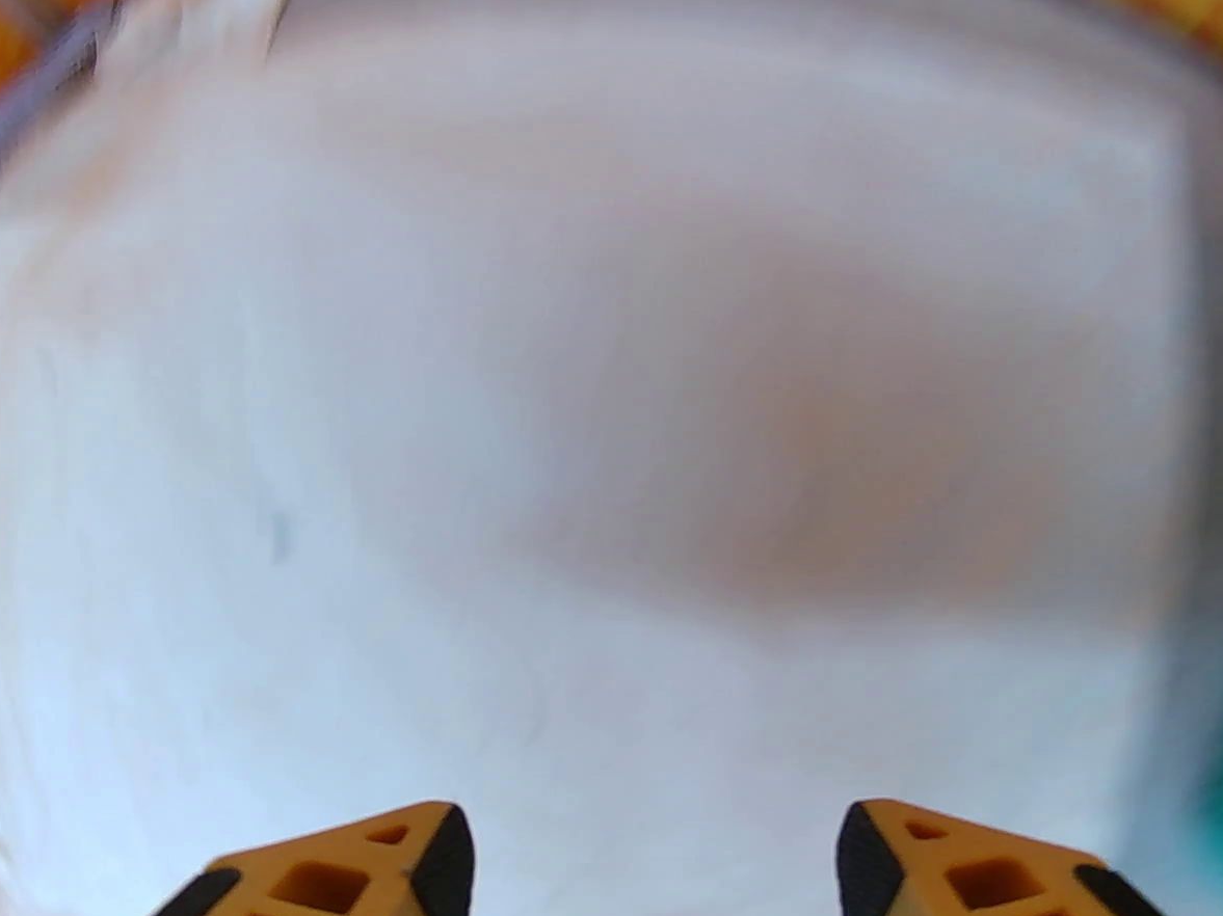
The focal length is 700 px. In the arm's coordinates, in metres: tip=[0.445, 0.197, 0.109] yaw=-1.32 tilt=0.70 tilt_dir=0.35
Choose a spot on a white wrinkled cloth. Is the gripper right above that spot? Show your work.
White wrinkled cloth: at (644, 432)
Spot straight below the gripper: (672, 719)
Gap right in the image ≈ -0.007 m
Gap up in the image ≈ 0.081 m
Image right, in the arm's axes = (cos(yaw), sin(yaw)) = (cos(-1.32), sin(-1.32)) = (0.248, -0.969)
Image up, in the arm's axes = (-sin(yaw), cos(yaw)) = (0.969, 0.248)
Move = gap right × image right + gap up × image up = -0.007 × (0.248, -0.969) + 0.081 × (0.969, 0.248) = (0.077, 0.027) m
Target = tip + move = (0.445, 0.197) + (0.077, 0.027) = (0.522, 0.224) m
Distance to move = √(0.077² + 0.027²) = 0.082 m
Lined up (within 0.02 m)? 0.082 ≥ 0.02, so no
